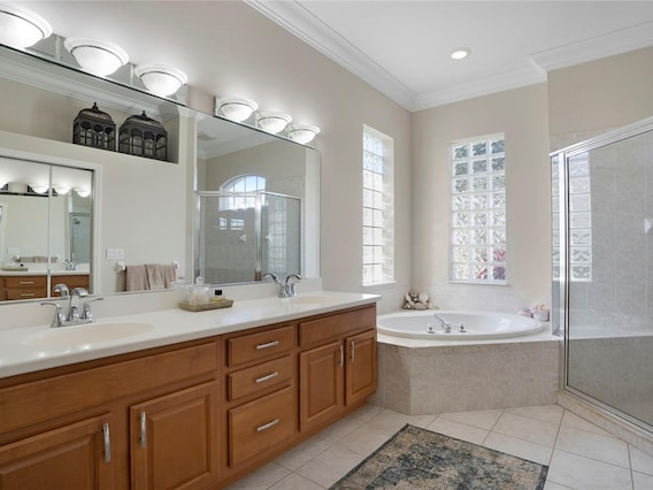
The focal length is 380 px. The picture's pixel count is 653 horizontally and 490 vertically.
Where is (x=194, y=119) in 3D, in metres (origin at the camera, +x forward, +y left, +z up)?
(2.19, 0.75, 0.72)

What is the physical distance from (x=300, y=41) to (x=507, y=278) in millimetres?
2857

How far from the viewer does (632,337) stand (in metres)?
2.43

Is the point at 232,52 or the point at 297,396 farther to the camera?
the point at 232,52

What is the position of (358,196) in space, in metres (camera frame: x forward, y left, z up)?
(3.41, -0.29, 0.44)

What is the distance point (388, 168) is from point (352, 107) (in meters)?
0.84

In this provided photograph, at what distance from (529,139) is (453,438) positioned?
9.19ft

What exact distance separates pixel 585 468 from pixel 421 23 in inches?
121

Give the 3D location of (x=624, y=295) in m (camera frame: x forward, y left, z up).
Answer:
(2.51, -2.05, -0.34)

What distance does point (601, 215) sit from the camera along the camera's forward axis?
269 centimetres

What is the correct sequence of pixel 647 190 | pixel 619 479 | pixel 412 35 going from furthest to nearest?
pixel 412 35 → pixel 647 190 → pixel 619 479

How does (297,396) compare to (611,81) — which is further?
(611,81)

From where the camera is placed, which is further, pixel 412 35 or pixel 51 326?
pixel 412 35

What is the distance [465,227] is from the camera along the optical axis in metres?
3.97

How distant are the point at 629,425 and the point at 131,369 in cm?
281

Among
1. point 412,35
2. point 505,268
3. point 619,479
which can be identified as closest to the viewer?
point 619,479

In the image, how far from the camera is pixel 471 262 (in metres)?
3.93

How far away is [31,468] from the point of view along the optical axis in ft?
3.68

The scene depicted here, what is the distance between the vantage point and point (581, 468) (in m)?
1.96

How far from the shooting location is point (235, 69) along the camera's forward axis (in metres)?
2.40

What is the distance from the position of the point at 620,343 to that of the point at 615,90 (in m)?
2.04

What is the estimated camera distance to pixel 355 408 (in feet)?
8.71

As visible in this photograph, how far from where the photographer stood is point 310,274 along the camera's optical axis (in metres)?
2.91
